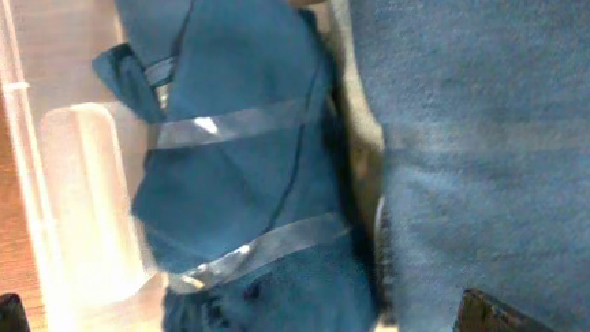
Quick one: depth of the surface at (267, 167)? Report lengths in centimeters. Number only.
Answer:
21.6
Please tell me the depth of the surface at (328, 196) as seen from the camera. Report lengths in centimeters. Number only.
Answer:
23.0
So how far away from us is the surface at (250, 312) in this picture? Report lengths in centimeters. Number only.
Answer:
20.1
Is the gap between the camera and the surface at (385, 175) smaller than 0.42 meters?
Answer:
Yes
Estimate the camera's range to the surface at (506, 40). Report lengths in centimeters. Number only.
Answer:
20.5
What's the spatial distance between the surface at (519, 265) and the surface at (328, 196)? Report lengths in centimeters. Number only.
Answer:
9.0
